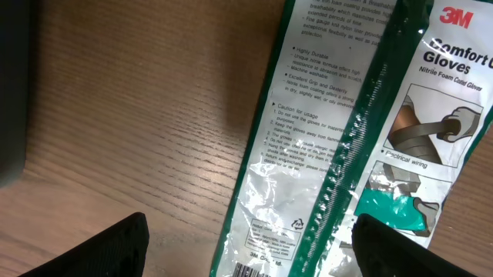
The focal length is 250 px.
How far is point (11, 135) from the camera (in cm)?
16.6
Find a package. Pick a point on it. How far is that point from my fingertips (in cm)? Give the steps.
Where the fingertips would meet: pixel (246, 227), depth ≈ 9.5 cm
Package: pixel (372, 120), depth ≈ 14.4 cm
Ahead = object depth − fingertip depth = 14.4 − 9.5 = 4.9 cm
Right of the fingertips ≈ 7.2 cm
Down from the fingertips ≈ -4.4 cm
Distance = √(ahead² + right² + down²) = √(4.9² + 7.2² + (-4.4)²) = 9.8 cm
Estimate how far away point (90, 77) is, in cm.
16.7
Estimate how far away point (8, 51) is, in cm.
15.1
